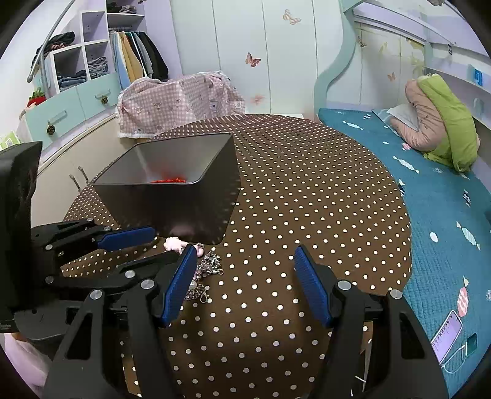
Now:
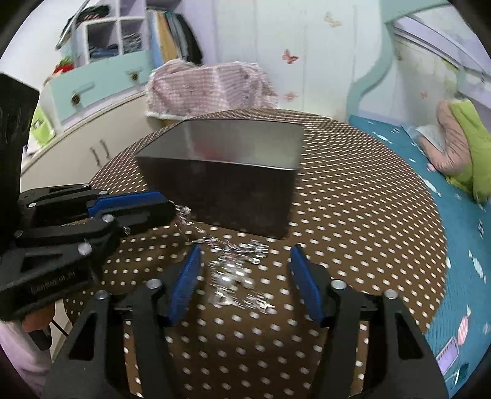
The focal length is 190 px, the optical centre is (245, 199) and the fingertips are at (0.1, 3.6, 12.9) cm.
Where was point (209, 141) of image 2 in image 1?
[162, 162]
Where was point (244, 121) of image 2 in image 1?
[188, 138]
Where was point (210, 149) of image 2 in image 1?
[164, 168]
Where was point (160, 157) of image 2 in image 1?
[113, 184]
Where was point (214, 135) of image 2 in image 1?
[165, 155]
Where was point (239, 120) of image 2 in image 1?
[184, 138]
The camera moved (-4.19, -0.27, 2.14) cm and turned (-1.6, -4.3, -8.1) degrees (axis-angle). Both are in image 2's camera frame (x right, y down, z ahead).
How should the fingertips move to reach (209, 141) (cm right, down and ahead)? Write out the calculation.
Same point in image 1: (162, 162)
Lens distortion: too large to triangulate
Estimated depth ≈ 15.5 cm
Right of the camera ≈ -3.0 cm
Down from the camera ≈ -5.0 cm
Offset = (right, down, depth) - fingertips = (-3.0, -5.0, 15.5) - (0.1, 3.6, 12.9) = (-3.1, -8.6, 2.6) cm
Would the fingertips close on that exact spot? no
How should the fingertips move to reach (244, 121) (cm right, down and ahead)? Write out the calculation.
Same point in image 1: (188, 138)
Lens distortion: too large to triangulate
Estimated depth ≈ 19.1 cm
Right of the camera ≈ -0.1 cm
Down from the camera ≈ -8.4 cm
Offset = (right, down, depth) - fingertips = (-0.1, -8.4, 19.1) - (0.1, 3.6, 12.9) = (-0.2, -12.0, 6.2) cm
Would the fingertips close on that exact spot? no
